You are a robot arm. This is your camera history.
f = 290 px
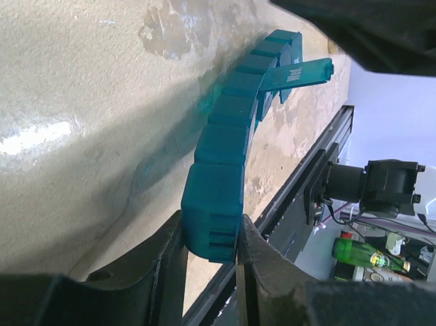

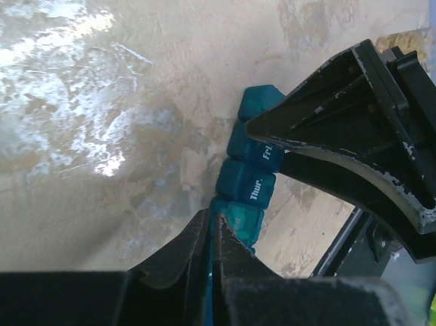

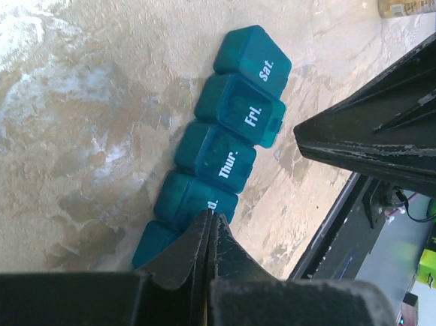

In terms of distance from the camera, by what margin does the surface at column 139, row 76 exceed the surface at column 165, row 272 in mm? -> The range offset of the surface at column 139, row 76 beyond the surface at column 165, row 272 is 64 mm.
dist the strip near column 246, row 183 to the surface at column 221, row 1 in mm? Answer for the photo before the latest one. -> The strip near column 246, row 183 and the surface at column 221, row 1 sit about 125 mm from each other.
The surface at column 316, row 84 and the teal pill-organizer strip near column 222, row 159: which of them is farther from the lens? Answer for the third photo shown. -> Depth comparison of the surface at column 316, row 84 and the teal pill-organizer strip near column 222, row 159: the farther is the surface at column 316, row 84.
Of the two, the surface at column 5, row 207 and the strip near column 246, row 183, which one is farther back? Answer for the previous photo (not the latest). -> Of the surface at column 5, row 207 and the strip near column 246, row 183, the more distant from the viewpoint is the strip near column 246, row 183.
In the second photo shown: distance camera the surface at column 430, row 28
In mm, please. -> The surface at column 430, row 28 is at a depth of 327 mm.
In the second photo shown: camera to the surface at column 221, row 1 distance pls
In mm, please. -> The range from the camera to the surface at column 221, row 1 is 200 mm.
